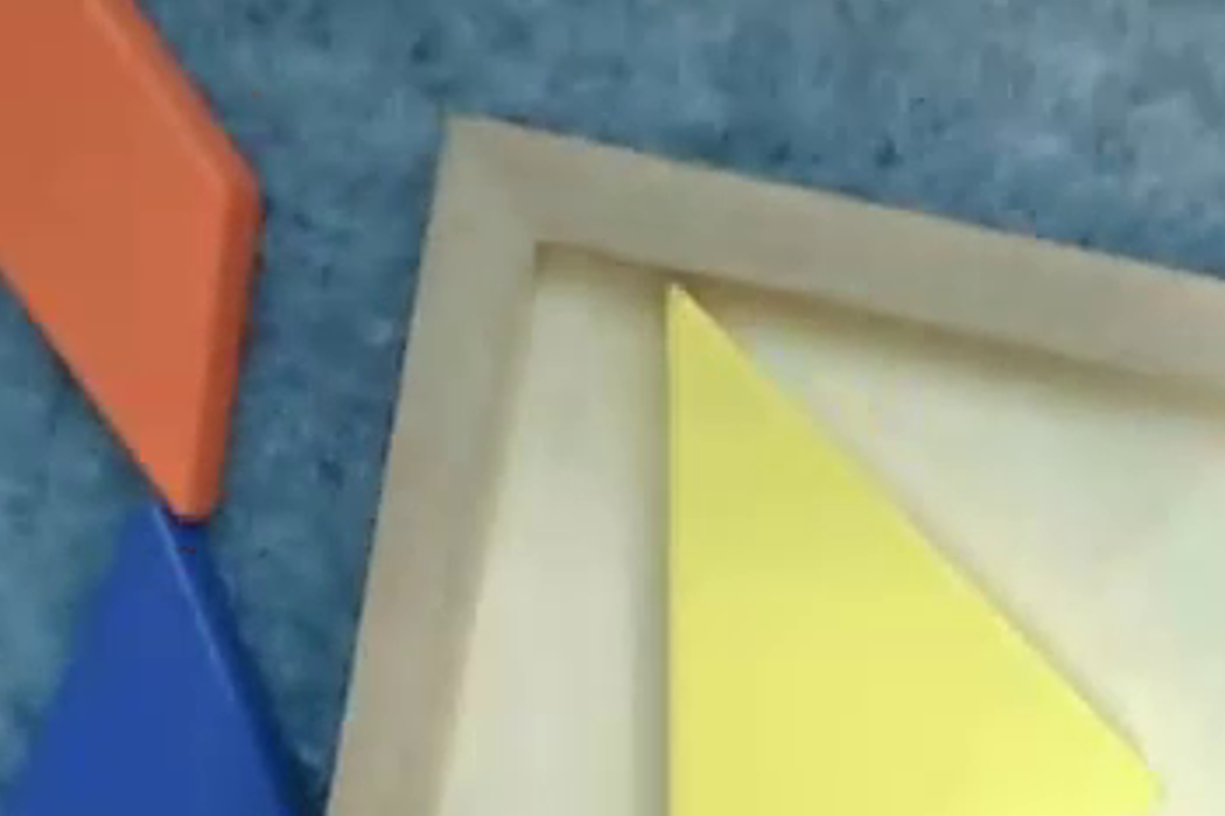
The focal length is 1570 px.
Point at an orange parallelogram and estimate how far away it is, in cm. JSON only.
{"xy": [68, 162], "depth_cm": 15.1}
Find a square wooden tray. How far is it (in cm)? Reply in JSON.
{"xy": [477, 513], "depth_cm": 15.9}
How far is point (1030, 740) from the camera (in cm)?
15.4
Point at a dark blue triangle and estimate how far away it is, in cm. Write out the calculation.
Pixel: (159, 779)
Endpoints: (57, 691), (307, 801)
Span in the image = sqrt((307 - 57)^2 + (801 - 691)^2) = 273 px
Real span: about 2.8 cm
Depth = focal length * real span / span in the image = 1570 * 2.8 / 273 = 16.1 cm
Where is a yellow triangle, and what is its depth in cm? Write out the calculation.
Pixel: (855, 747)
Endpoints: (668, 746), (1133, 744)
Span in the image = sqrt((1133 - 668)^2 + (746 - 744)^2) = 465 px
Real span: about 4.6 cm
Depth = focal length * real span / span in the image = 1570 * 4.6 / 465 = 15.5 cm
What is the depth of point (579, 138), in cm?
15.4
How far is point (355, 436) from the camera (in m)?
0.16
